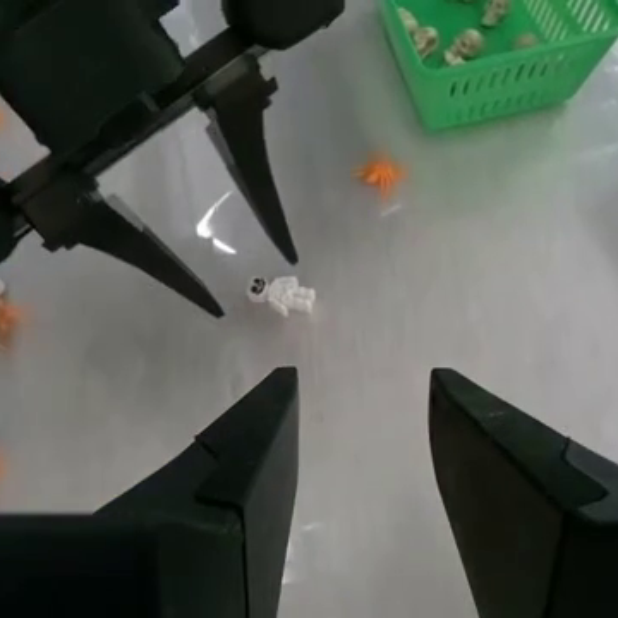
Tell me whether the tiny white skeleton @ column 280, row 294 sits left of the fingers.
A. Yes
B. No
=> A
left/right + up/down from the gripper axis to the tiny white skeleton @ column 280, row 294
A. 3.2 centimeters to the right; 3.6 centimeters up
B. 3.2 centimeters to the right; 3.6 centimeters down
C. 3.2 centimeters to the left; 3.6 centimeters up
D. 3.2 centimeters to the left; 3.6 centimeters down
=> D
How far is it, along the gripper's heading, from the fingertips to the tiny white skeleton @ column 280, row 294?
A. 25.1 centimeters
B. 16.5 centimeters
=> B
